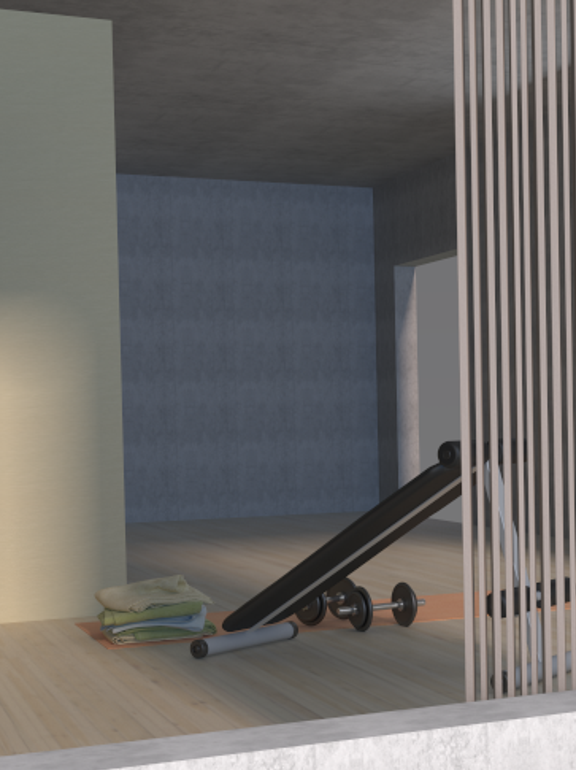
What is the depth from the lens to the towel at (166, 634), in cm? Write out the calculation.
Edge pixels: (104, 636), (216, 630)
True span parallel to the image plane ≈ 43.2 cm
Span in pixels = √((216 − 104)² + (636 − 630)²) = 112 px
Focal length ≈ 1410 px
Distance = focal length × true span ÷ span in pixels = 1410 × 43.2 ÷ 112 = 543.9 cm
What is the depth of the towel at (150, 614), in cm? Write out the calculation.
Edge pixels: (99, 619), (202, 609)
True span parallel to the image plane ≈ 39.4 cm
Span in pixels = √((202 − 99)² + (619 − 609)²) = 103 px
Distance = focal length × true span ÷ span in pixels = 1410 × 39.4 ÷ 103 = 539.4 cm
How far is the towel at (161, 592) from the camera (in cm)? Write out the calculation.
Edge pixels: (96, 599), (196, 588)
True span parallel to the image plane ≈ 38.3 cm
Span in pixels = √((196 − 96)² + (599 − 588)²) = 101 px
Distance = focal length × true span ÷ span in pixels = 1410 × 38.3 ÷ 101 = 534.7 cm
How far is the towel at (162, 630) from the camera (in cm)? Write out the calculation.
Edge pixels: (108, 636), (217, 627)
True span parallel to the image plane ≈ 42.1 cm
Span in pixels = √((217 − 108)² + (636 − 627)²) = 109 px
Distance = focal length × true span ÷ span in pixels = 1410 × 42.1 ÷ 109 = 544.6 cm
